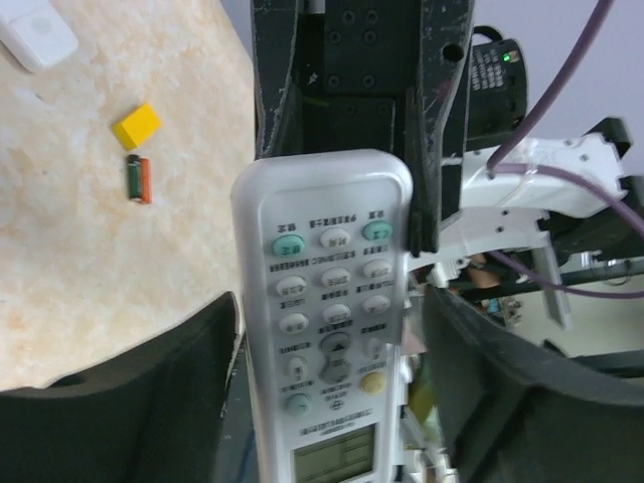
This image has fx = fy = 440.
1. Would moving the gripper 400 mm in its pointing direction leave it still before the yellow block near <138, 126>? Write 1 for yes and 0 for no.
0
2. For the yellow block near <138, 126>, what's the left/right correction for the gripper?
left by 184 mm
3. Side offset from my fingertips to the remote control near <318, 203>?
left by 4 mm
